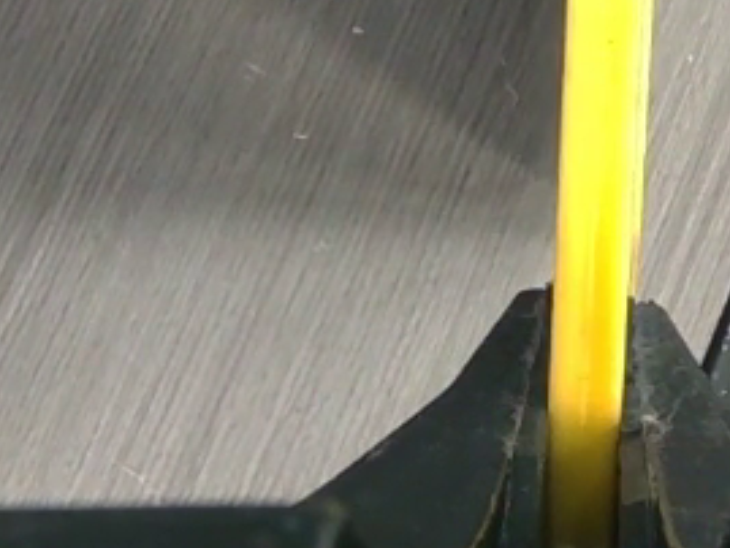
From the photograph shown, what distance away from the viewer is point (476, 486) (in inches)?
3.39

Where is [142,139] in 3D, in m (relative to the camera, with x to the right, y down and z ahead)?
(-0.056, -0.036, 0.323)

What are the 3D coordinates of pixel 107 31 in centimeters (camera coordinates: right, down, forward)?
(-6.4, -6.3, 31.5)

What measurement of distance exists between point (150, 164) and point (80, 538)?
29.4 centimetres

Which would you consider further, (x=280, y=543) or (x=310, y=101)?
(x=310, y=101)

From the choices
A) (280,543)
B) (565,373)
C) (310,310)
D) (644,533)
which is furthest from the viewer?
(310,310)

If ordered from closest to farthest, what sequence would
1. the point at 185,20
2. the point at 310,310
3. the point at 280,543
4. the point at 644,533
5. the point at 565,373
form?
the point at 280,543 < the point at 644,533 < the point at 565,373 < the point at 185,20 < the point at 310,310

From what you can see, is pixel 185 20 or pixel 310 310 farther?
pixel 310 310

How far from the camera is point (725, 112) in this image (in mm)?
402

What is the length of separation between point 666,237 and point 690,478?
0.328 metres

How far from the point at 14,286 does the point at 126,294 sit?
2.7 cm

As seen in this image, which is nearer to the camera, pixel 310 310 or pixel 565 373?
pixel 565 373

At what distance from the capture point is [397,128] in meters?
0.352

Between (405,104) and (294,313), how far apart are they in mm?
69

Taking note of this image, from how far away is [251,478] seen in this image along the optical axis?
35.2 cm

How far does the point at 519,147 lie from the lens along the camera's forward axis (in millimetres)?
370

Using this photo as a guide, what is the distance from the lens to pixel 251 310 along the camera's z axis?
1.126 ft

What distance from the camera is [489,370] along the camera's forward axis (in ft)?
0.374

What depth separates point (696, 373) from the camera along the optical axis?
112mm

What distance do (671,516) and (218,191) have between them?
0.874 feet

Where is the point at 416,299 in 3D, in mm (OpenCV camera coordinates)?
(17, 8, 364)

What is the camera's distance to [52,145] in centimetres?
31.5

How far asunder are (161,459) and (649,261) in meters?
0.171
